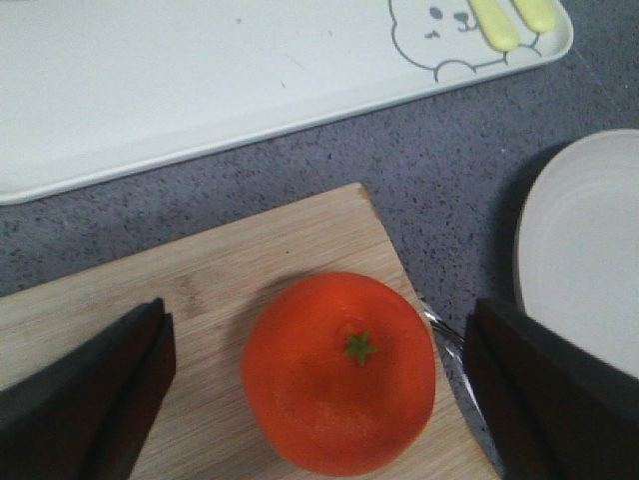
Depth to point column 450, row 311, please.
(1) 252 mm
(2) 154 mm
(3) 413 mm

(1) 252 mm

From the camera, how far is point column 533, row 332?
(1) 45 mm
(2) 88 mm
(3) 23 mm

(2) 88 mm

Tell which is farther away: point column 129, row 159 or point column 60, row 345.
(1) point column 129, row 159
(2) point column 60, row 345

(1) point column 129, row 159

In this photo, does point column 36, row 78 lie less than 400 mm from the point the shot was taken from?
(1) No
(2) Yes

(2) Yes

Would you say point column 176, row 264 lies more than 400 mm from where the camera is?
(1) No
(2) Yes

(1) No

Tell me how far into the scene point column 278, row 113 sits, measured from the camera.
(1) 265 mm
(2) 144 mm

(1) 265 mm

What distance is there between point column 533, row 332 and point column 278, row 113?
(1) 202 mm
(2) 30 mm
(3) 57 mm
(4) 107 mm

(1) 202 mm

